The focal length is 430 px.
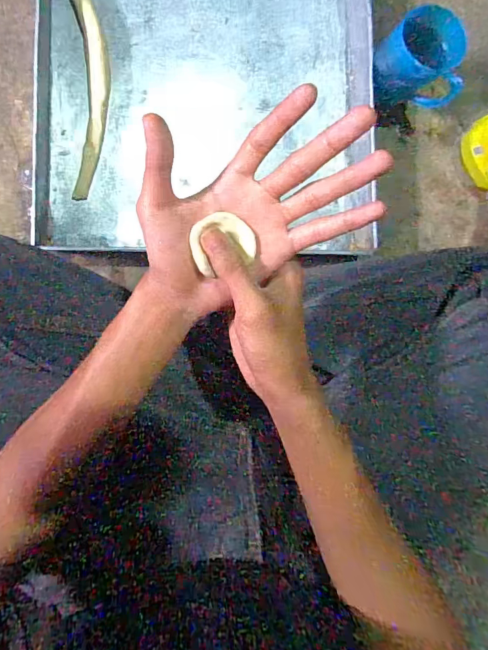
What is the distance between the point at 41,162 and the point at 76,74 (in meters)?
0.124

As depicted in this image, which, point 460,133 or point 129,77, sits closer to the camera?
point 129,77

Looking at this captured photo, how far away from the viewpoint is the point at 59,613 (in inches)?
14.14

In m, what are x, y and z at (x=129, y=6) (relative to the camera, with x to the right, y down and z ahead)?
(-0.146, -0.409, 0.460)

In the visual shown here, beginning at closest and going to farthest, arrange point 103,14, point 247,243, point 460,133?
point 247,243, point 103,14, point 460,133

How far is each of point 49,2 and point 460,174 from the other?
1.942 ft

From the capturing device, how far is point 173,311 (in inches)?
12.40

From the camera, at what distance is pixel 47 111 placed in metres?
0.458

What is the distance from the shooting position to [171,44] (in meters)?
0.487

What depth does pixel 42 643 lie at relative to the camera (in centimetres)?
34.7

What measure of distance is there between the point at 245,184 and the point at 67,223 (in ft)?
1.025

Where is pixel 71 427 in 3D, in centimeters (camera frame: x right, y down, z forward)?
(-13.0, 7.0, 32.7)

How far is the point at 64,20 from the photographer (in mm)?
443

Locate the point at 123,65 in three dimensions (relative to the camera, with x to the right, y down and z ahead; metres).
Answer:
(-0.152, -0.330, 0.472)

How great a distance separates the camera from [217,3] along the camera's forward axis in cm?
49.3

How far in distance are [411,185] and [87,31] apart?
472mm

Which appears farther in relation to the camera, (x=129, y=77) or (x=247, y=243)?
(x=129, y=77)

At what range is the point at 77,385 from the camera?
32.6 cm

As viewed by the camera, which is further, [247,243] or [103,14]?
[103,14]

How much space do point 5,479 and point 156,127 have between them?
27.6 centimetres

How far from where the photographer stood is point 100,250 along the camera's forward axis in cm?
51.5

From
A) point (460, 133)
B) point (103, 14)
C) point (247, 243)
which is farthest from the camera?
point (460, 133)

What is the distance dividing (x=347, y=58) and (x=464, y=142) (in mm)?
196
